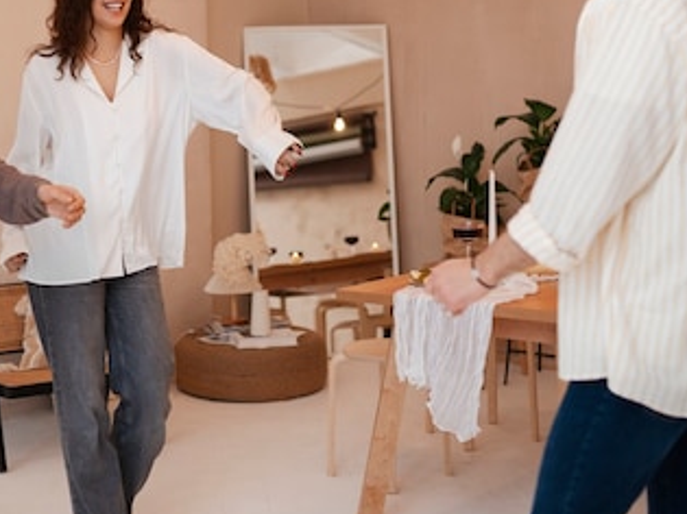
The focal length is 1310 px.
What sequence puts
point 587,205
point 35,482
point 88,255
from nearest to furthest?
point 587,205 < point 88,255 < point 35,482

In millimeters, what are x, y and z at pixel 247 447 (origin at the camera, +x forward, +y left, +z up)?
(5186, 378, -746)

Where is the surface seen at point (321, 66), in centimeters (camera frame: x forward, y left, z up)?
(710, 12, 104)

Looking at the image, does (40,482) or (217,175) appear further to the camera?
(217,175)

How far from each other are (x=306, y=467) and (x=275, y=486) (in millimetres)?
264

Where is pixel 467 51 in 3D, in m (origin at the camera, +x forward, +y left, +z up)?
(7.09, -0.67, 1.11)

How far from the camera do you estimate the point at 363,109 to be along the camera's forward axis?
283 inches

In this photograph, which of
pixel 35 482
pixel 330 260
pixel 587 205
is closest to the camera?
pixel 587 205

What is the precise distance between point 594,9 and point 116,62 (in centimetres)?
184

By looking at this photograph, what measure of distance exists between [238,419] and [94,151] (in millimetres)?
2349

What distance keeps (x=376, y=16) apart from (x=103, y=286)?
4.16 meters

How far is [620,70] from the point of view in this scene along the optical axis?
6.54 feet

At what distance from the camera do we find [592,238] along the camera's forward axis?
2.01 meters

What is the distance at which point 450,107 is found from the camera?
717cm

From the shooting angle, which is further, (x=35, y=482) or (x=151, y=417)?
(x=35, y=482)

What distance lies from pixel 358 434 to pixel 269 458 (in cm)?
50

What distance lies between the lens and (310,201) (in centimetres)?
708

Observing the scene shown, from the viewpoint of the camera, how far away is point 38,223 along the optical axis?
11.3 ft

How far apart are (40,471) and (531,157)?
2.94m

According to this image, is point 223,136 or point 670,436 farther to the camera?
point 223,136

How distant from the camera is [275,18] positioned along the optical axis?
737 centimetres

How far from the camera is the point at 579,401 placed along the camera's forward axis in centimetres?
217

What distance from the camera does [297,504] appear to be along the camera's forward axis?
4460mm
